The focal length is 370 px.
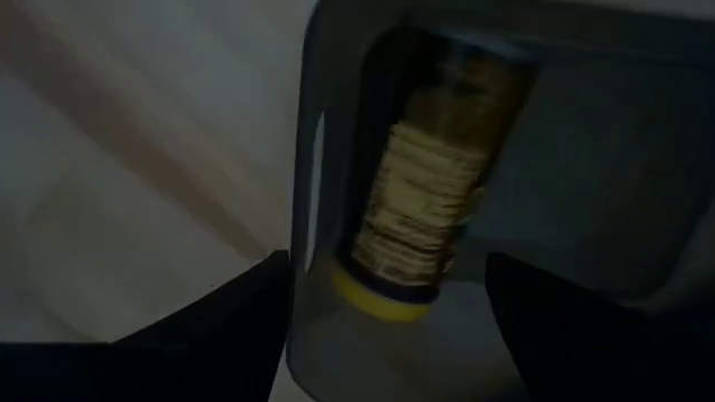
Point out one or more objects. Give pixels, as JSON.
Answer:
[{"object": "jar", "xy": [432, 212]}]

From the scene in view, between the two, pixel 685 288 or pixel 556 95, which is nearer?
pixel 556 95

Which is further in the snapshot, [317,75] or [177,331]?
[317,75]

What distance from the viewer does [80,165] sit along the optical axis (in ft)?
0.610

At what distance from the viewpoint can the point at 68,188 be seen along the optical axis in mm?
191

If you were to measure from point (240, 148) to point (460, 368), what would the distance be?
18.4 cm

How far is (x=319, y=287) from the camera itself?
0.681 feet

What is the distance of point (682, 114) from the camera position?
164 mm

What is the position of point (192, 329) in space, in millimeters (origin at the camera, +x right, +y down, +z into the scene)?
(-28, 22, 62)

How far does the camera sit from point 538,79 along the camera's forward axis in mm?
162

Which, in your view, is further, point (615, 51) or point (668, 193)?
point (668, 193)

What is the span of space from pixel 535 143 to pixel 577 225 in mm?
51

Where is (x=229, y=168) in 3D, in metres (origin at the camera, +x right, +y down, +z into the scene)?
(-0.064, -0.016, 0.184)

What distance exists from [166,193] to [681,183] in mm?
257

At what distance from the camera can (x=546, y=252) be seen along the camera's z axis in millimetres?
194

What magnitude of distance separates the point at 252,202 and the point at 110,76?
8.6 centimetres

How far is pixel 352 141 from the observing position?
174 millimetres

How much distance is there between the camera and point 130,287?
0.212 meters
